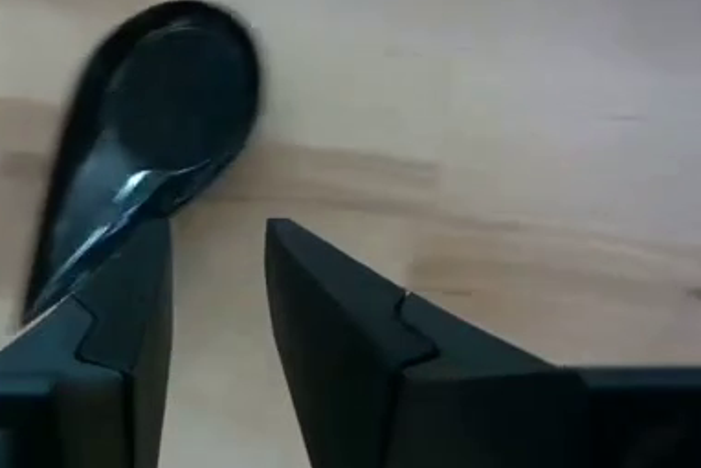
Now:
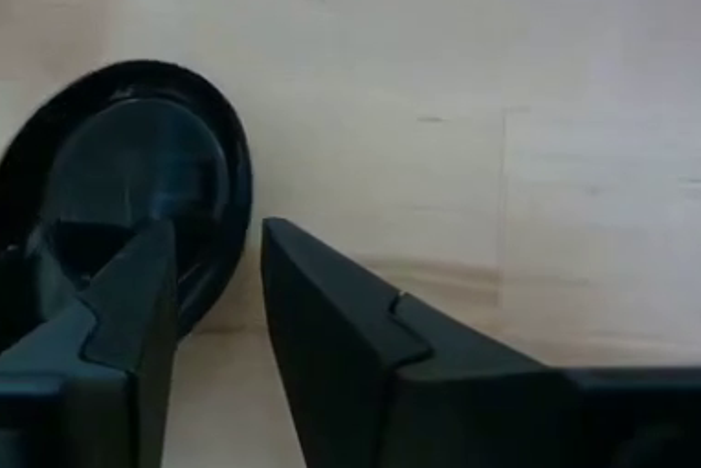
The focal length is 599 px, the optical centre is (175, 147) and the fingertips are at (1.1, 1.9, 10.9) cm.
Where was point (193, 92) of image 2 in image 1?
[224, 26]
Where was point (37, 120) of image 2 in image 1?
[110, 43]
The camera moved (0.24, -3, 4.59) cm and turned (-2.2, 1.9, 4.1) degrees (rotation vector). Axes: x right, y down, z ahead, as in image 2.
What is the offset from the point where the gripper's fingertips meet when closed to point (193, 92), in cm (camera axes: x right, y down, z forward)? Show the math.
Same point in image 1: (224, 26)
Lens distortion: small
With the camera's turn undone = (224, 26) rotated by (2.2, -1.9, -4.1) degrees = (195, 0)
Parallax in y = 0 − 92 = -92 px
Pixels from centre = 0 − 147 = -147 px
Depth = (focal length × move down − pixels from centre × move ahead) / parallax = (599 × (-3) − (-147) × 4.59) / (-92) = (-1797 − (-674.73)) / (-92) = -1122.27 / (-92) = 12.2 cm
Right of the camera = (x − centre x) × depth / focal length = (193 − 175) × 12.2 / 599 = 0.4 cm
Down from the camera = (y − centre y) × depth / focal length = (92 − 147) × 12.2 / 599 = -1.1 cm
Offset = (right, down, depth) − fingertips = (0.4, -1.1, 12.2) − (1.1, 1.9, 10.9) = (-0.7, -3.0, 1.3) cm
Between the fingers? no
